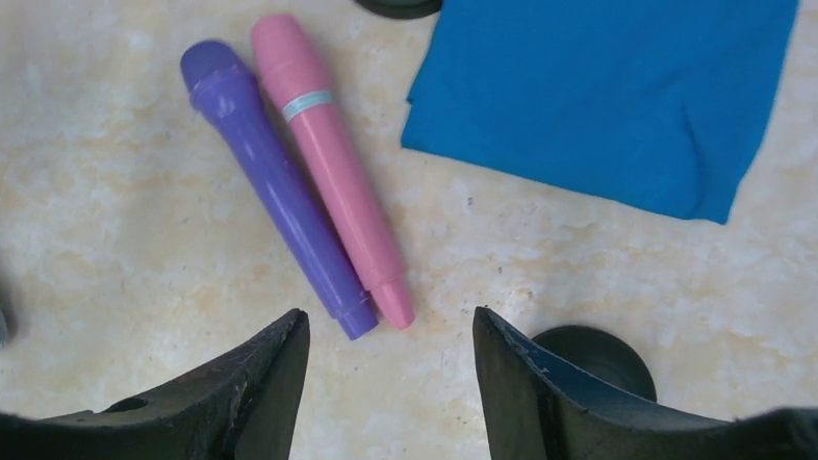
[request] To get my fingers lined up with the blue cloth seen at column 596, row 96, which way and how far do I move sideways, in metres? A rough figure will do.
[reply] 0.14 metres to the right
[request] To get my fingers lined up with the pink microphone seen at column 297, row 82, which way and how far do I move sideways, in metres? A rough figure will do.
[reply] 0.07 metres to the left
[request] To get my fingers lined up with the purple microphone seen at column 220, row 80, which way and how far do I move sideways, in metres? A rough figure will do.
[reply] 0.12 metres to the left
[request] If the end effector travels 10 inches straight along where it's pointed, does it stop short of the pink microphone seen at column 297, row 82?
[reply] No
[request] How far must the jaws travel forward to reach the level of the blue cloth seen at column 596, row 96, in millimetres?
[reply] Approximately 208 millimetres
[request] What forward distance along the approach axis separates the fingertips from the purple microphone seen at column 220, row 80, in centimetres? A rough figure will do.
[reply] Approximately 20 centimetres
